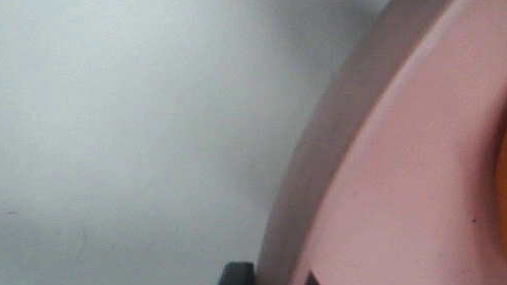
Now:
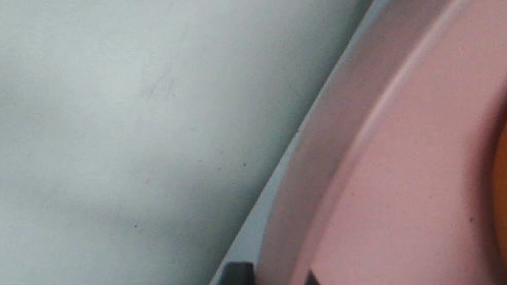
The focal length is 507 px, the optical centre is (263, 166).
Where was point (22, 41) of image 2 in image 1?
hidden
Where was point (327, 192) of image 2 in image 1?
moved
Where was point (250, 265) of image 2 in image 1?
on the gripper
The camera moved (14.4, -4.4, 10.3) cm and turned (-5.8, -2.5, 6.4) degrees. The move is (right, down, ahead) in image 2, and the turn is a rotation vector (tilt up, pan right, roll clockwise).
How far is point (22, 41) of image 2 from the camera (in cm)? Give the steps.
Match in image 1: hidden, so can't triangulate
Estimated depth ≈ 16.4 cm
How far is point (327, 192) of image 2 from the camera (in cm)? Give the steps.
Match in image 1: it moved, so can't triangulate
Estimated depth ≈ 7.9 cm
